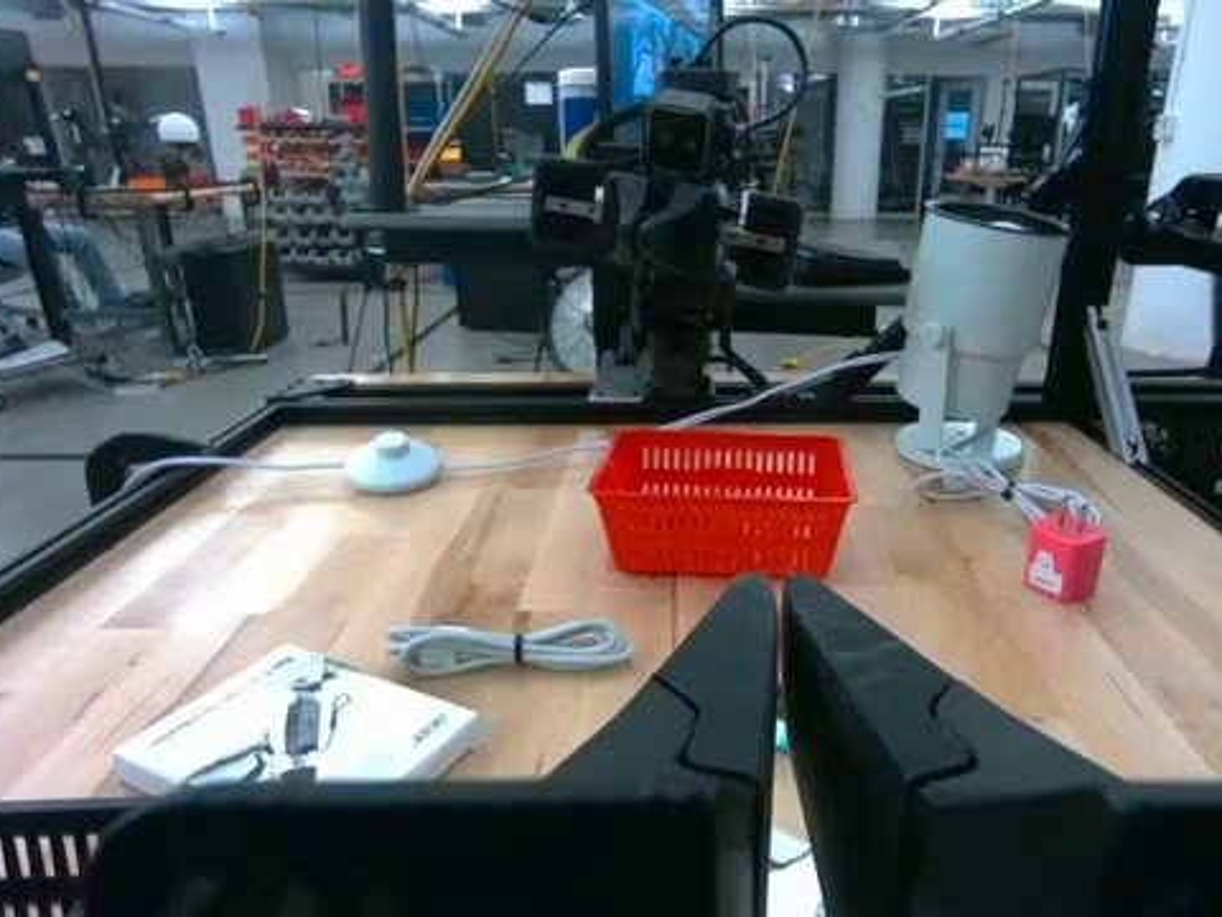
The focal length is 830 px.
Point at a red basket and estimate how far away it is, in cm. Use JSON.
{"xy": [726, 505], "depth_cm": 49.1}
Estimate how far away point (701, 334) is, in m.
0.75
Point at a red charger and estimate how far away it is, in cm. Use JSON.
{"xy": [1065, 538], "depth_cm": 47.8}
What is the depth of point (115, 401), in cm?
294.1
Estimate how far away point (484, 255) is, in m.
1.05
